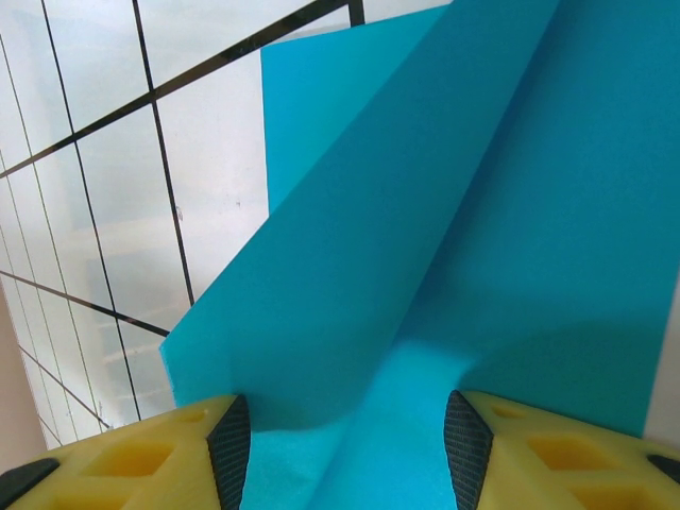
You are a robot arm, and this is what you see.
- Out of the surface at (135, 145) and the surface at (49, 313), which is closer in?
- the surface at (135, 145)
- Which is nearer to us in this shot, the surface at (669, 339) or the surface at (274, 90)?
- the surface at (669, 339)
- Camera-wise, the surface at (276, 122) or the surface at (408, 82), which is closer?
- the surface at (408, 82)
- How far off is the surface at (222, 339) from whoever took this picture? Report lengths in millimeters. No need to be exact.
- 95mm
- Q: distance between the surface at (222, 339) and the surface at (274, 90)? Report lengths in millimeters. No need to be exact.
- 65mm
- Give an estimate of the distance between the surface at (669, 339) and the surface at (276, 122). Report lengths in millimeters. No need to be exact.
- 96mm
